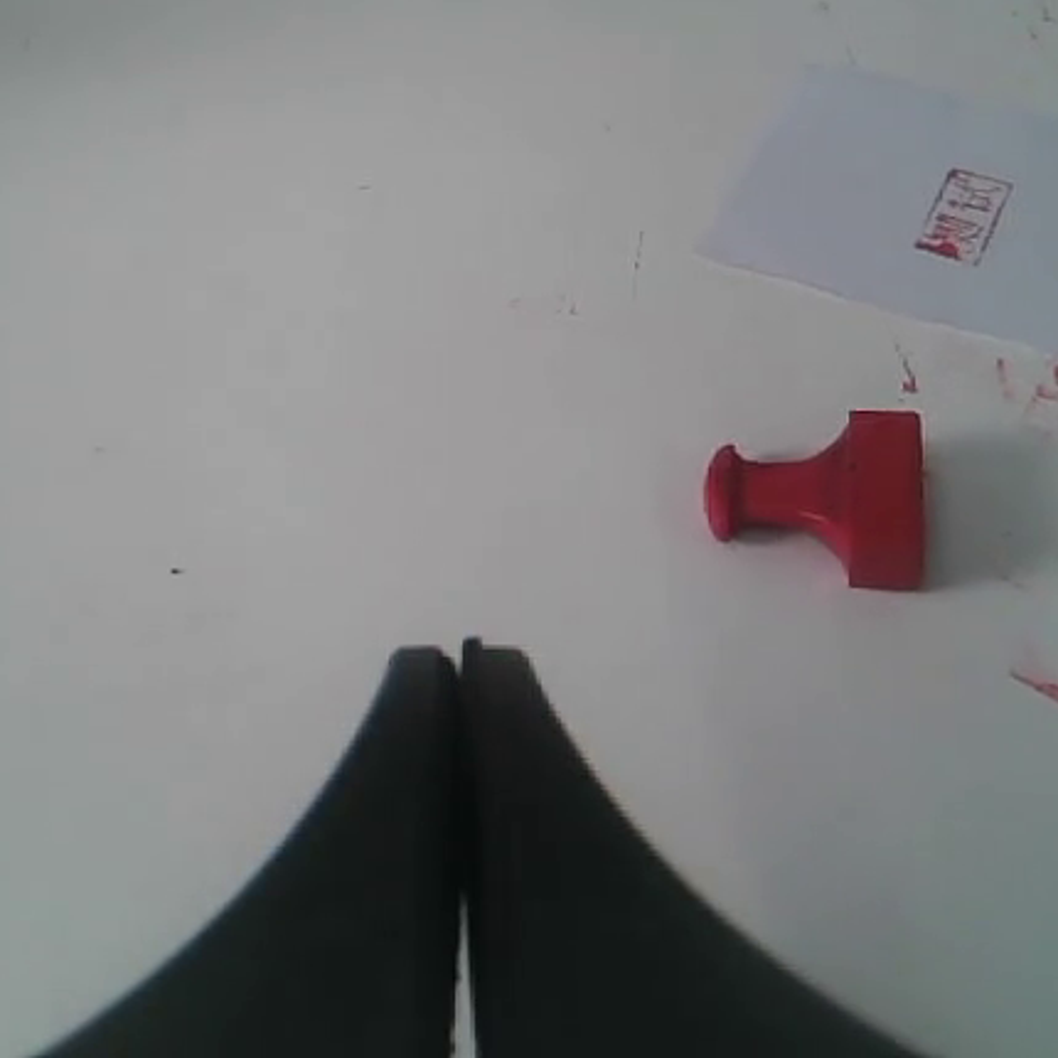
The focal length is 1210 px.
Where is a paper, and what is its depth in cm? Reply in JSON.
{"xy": [1046, 232], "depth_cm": 37.6}
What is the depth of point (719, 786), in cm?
27.6
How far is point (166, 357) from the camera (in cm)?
37.1
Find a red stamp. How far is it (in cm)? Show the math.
Location: (960, 227)
Endpoints: (935, 203), (993, 229)
Size in pixels = √((993 − 935)² + (229 − 203)²) = 64 px
Real size ≈ 1.9 cm
Distance = focal length × real size ÷ size in pixels = 1210 × 1.9 ÷ 64 = 35.9 cm
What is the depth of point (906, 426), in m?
0.308
